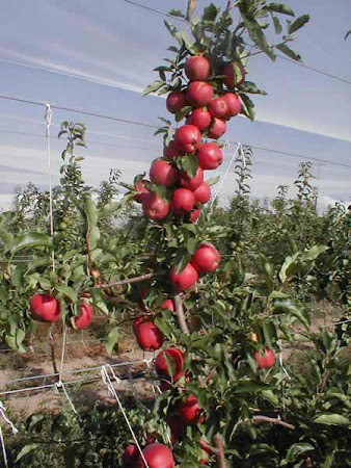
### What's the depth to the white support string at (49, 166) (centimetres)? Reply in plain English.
The white support string at (49, 166) sits 160.2 centimetres from the camera.

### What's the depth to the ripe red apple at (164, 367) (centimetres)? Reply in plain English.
The ripe red apple at (164, 367) sits 158.7 centimetres from the camera.

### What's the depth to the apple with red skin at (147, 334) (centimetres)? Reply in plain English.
The apple with red skin at (147, 334) sits 159.2 centimetres from the camera.

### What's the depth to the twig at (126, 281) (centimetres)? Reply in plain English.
The twig at (126, 281) sits 155.1 centimetres from the camera.

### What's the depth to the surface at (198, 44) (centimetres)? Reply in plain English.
The surface at (198, 44) sits 154.7 centimetres from the camera.

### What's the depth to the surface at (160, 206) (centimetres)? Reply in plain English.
The surface at (160, 206) sits 152.3 centimetres from the camera.

